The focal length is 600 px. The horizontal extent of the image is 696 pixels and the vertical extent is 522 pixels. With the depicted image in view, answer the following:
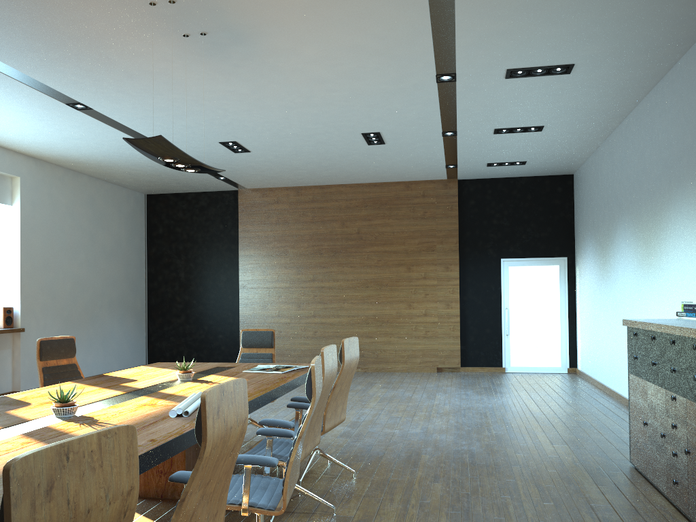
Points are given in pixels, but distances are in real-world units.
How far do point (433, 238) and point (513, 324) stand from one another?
2.22 meters

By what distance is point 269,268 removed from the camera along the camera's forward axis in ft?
40.0

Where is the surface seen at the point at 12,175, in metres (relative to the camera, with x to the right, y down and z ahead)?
(-5.02, -1.70, 9.02)

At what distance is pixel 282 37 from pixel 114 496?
15.2 feet

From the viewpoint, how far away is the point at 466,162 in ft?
33.4

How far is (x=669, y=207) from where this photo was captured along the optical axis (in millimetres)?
6191

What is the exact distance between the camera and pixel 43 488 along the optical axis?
128 cm

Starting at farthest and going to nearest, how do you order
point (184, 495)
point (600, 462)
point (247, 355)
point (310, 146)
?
point (310, 146) > point (247, 355) > point (600, 462) > point (184, 495)

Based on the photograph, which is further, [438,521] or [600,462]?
[600,462]

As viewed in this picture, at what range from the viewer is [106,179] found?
11240mm

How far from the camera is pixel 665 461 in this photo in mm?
4202

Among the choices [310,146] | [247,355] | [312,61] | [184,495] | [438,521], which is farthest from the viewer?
[310,146]

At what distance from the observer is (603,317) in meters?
9.07

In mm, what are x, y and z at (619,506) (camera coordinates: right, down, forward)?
(1845, 1481, 4092)

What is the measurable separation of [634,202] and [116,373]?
622 cm

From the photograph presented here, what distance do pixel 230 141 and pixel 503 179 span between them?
5.46 m

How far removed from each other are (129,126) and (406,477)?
5.74 metres

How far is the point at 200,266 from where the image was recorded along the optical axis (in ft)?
41.3

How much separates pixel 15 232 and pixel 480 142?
7.13 metres

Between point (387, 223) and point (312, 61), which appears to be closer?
point (312, 61)

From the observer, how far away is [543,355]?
11.3m

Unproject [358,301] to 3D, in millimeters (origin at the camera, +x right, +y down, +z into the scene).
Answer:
(207, 248, 11855)

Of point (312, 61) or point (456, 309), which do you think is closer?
point (312, 61)
